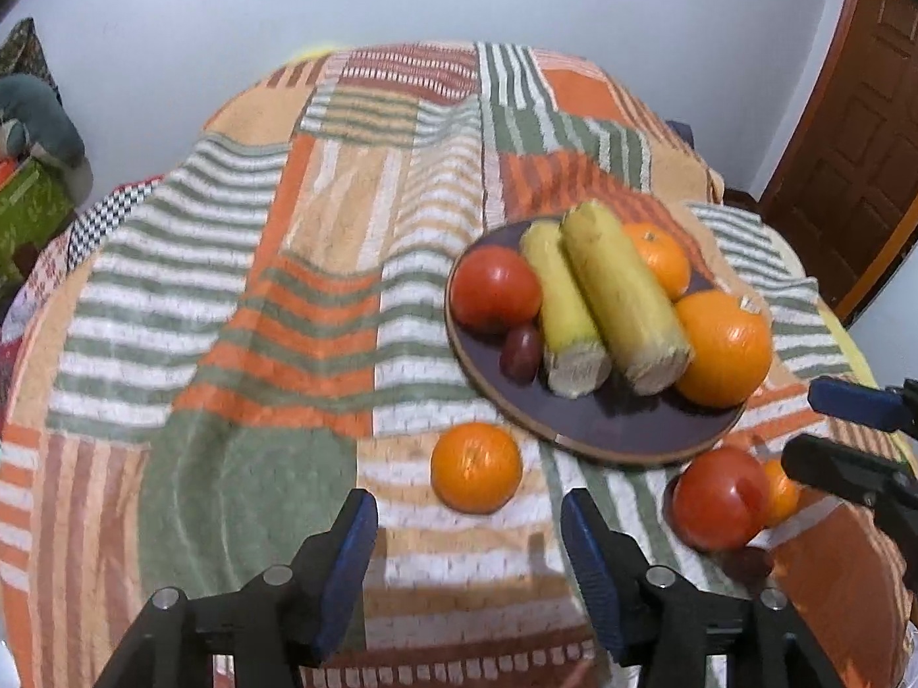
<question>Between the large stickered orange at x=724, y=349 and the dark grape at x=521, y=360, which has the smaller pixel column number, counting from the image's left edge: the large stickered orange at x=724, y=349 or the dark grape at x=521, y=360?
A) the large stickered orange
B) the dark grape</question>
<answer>B</answer>
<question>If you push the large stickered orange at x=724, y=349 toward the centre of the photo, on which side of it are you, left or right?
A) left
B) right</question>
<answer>B</answer>
